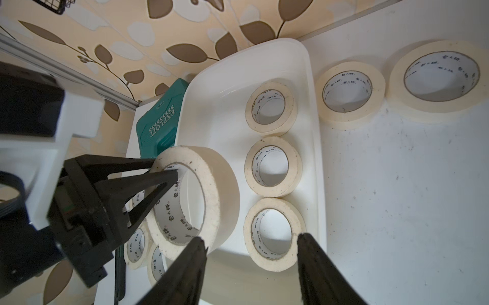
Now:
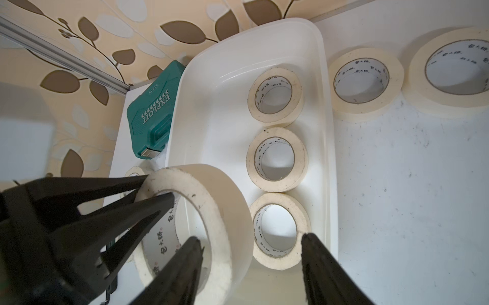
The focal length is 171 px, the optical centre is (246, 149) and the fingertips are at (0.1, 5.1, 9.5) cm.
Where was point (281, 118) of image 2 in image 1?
[276, 128]
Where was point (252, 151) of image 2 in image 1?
[249, 159]
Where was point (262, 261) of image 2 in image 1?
[260, 263]
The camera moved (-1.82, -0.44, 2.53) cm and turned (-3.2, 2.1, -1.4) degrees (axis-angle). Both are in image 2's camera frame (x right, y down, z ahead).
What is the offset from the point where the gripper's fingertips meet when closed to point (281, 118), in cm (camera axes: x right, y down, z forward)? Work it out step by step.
In image 1: (276, 128)
Lens distortion: small
Corrected for the turn = (276, 128) rotated by (3.2, -2.1, 1.4) degrees = (270, 119)
Shift in x = 270 − 281 = -11 px
Pixels from centre = 270 − 246 = 24 px
Depth = (focal length × move right − pixels from centre × move ahead) ÷ shift = (171 × (-1.82) − 24 × 2.53) ÷ (-11) = (-311.22 − 60.72) ÷ (-11) = -371.94 ÷ (-11) = 33.8 cm
Right of the camera ≈ 7.0 cm
Down from the camera ≈ -5.8 cm
From the fingertips = (right, down, depth) − fingertips = (7.0, -5.8, 33.8) − (0.1, 5.1, 9.5) = (6.9, -10.9, 24.3) cm
Would the fingertips close on that exact spot? no
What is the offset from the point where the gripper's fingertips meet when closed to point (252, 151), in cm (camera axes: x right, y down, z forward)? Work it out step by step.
In image 1: (249, 159)
Lens distortion: small
Corrected for the turn = (249, 159) rotated by (3.2, -2.1, 1.4) degrees = (243, 149)
Shift in x = 243 − 252 = -9 px, too small to triangulate
Depth ≈ 34.5 cm
Right of the camera = (x − centre x) × depth ÷ focal length = (252 − 246) × 34.5 ÷ 171 = 1.2 cm
Down from the camera = (y − centre y) × depth ÷ focal length = (151 − 149) × 34.5 ÷ 171 = 0.4 cm
From the fingertips = (right, down, depth) − fingertips = (1.2, 0.4, 34.5) − (0.1, 5.1, 9.5) = (1.1, -4.7, 25.0) cm
Would the fingertips close on that exact spot? no
